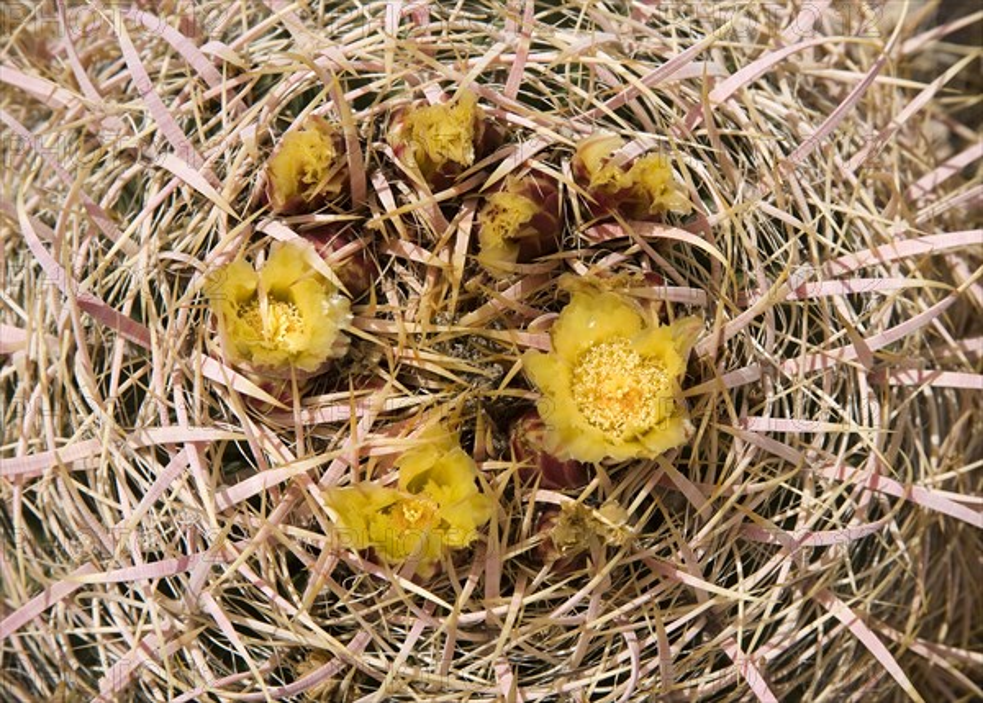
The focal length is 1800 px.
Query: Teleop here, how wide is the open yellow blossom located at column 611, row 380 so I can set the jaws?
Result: about 4.1 centimetres
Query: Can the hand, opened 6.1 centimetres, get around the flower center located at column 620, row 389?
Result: yes
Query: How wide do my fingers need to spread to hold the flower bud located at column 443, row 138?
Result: about 2.7 centimetres
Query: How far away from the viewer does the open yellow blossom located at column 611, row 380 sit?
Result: about 45.6 centimetres
